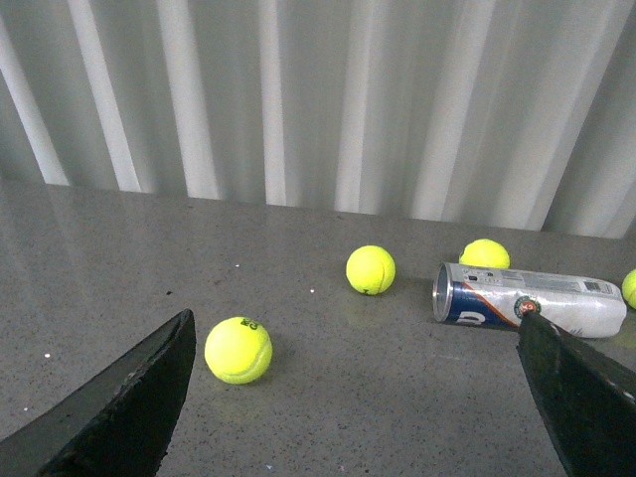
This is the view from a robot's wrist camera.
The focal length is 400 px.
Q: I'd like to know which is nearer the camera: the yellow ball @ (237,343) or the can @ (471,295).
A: the yellow ball
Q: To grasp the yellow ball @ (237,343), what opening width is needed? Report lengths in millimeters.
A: 64mm
